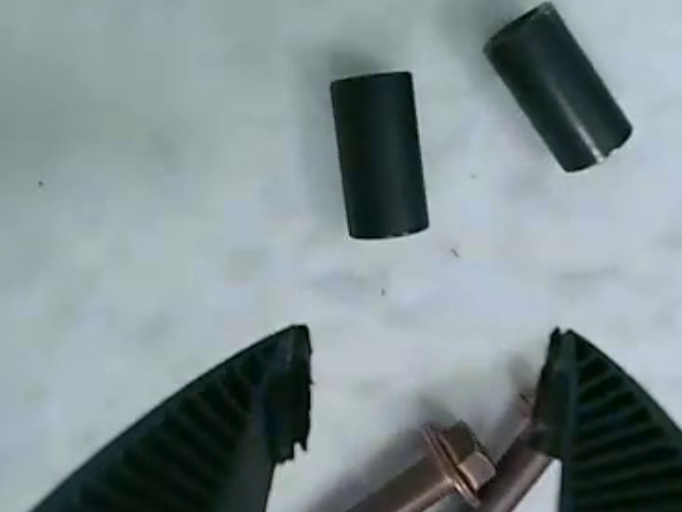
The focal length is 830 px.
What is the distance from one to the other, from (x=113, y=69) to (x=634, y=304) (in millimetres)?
128

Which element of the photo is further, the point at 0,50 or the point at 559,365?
the point at 0,50

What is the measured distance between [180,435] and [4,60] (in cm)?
9.9

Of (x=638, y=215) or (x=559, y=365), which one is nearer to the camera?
(x=559, y=365)

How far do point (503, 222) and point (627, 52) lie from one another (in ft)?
0.156

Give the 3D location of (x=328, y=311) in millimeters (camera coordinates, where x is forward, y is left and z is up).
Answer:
(184, 3, -12)

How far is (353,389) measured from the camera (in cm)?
18.8

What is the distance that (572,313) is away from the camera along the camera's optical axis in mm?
193

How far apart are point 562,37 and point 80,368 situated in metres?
0.121

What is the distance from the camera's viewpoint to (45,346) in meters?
0.176

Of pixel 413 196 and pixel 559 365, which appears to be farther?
pixel 413 196

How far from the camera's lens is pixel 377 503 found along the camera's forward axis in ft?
0.598

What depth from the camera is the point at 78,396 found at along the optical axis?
179 millimetres

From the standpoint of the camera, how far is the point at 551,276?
0.191m

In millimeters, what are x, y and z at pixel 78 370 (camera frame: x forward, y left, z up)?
(178, 55, -24)

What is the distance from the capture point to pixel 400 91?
0.163 metres

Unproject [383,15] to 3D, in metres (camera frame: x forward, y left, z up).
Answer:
(0.176, -0.009, 0.051)

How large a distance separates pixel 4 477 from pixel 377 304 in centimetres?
8.7

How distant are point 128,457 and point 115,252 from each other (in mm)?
82

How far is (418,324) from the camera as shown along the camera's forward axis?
0.616ft

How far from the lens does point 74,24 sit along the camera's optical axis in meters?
0.168
